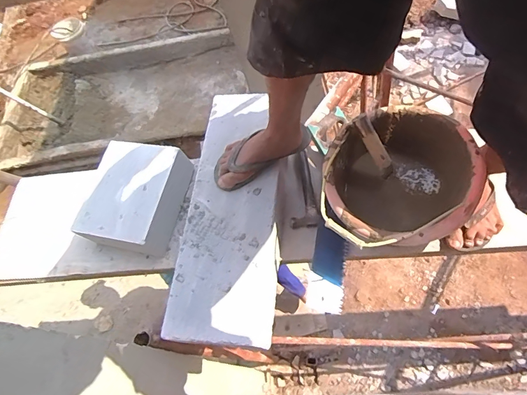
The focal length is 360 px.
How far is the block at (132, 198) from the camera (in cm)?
90.0
